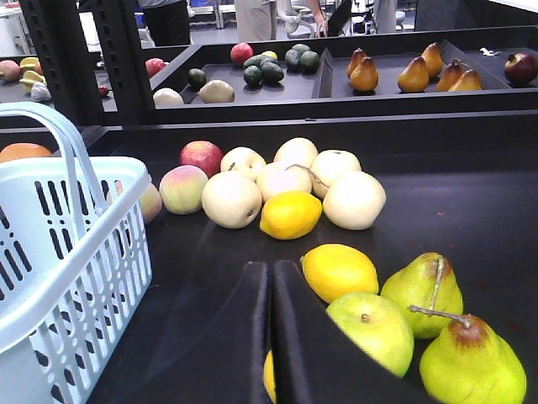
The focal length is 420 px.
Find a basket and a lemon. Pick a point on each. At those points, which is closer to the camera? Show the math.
Basket: at (76, 268), depth: about 32.1 cm
Lemon: at (292, 212), depth: about 54.8 cm
Depths: 32.1 < 54.8
Answer: basket
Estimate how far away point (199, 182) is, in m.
0.647
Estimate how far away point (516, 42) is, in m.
1.431
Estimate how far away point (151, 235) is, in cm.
61.3
